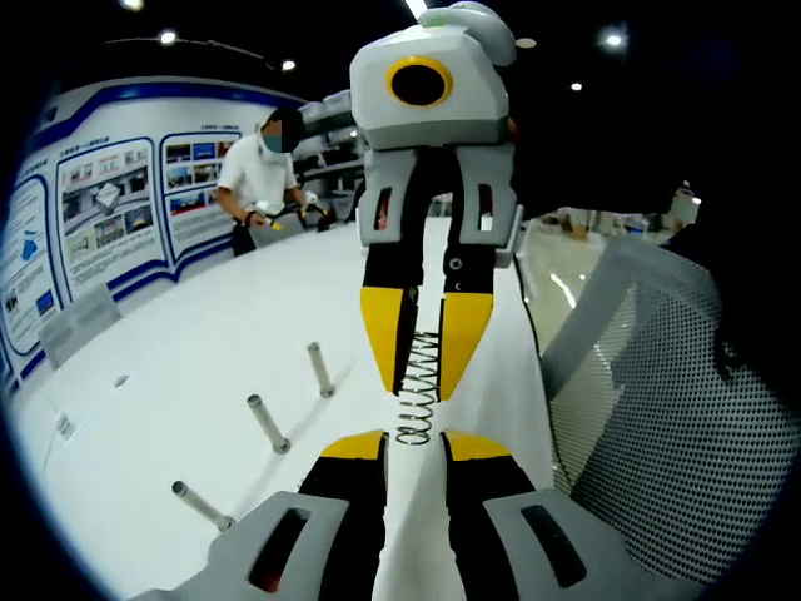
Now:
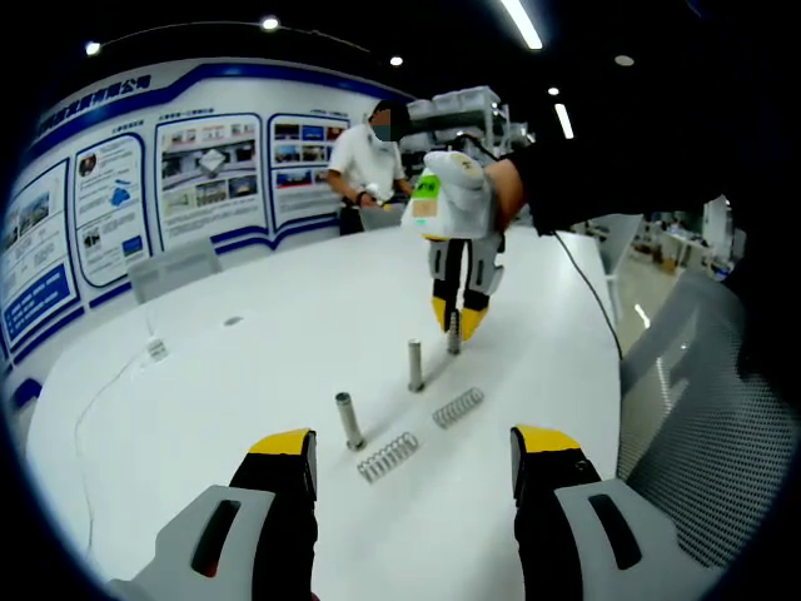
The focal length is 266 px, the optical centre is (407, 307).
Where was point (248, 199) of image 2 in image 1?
[145, 232]
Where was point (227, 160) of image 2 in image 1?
[122, 193]
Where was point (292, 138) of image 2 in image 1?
[184, 159]
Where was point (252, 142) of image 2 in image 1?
[145, 169]
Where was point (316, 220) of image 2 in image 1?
[212, 245]
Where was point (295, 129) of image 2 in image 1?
[187, 149]
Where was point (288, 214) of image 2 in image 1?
[185, 242]
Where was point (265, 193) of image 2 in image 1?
[161, 223]
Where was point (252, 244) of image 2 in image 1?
[154, 280]
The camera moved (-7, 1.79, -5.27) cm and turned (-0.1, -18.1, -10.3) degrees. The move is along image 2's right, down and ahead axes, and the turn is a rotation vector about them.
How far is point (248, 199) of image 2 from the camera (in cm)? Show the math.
Same point in image 1: (145, 232)
Lens distortion: too large to triangulate
Estimated depth ≈ 174.6 cm
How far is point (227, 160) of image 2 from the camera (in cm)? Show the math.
Same point in image 1: (122, 193)
Lens distortion: too large to triangulate
Estimated depth ≈ 147.5 cm
